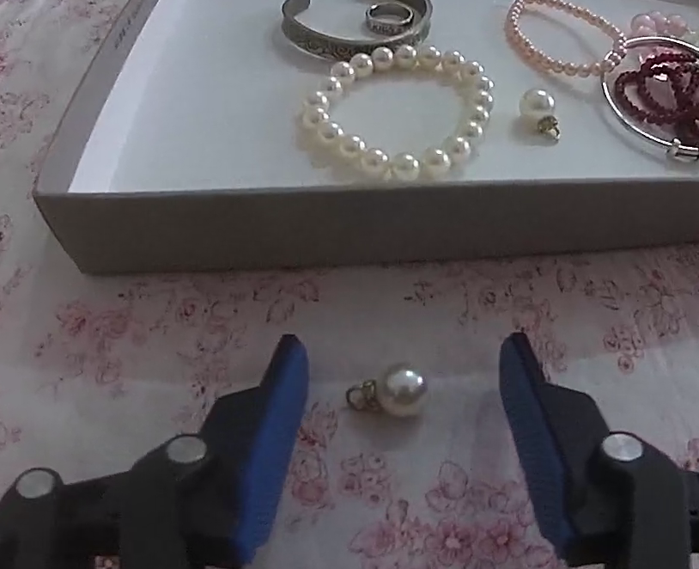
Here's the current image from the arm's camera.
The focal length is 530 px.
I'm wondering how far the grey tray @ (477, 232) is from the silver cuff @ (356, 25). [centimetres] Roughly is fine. 13 cm.
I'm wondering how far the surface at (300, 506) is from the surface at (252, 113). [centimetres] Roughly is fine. 13 cm.
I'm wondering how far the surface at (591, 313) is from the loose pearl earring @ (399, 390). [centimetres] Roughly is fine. 6 cm.
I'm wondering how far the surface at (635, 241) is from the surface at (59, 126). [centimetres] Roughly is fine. 17 cm.
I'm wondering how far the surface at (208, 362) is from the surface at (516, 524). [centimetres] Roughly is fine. 9 cm.
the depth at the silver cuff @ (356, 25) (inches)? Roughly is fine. 8 in.
